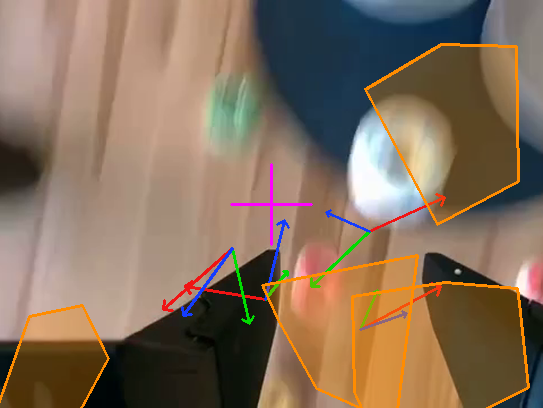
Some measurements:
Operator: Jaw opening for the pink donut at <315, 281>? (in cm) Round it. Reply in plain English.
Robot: Probably around 4 cm.
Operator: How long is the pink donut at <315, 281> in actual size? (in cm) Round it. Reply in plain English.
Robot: That's around 8 cm.
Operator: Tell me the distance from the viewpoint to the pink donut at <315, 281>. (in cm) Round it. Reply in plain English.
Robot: Estimated at 34 cm.
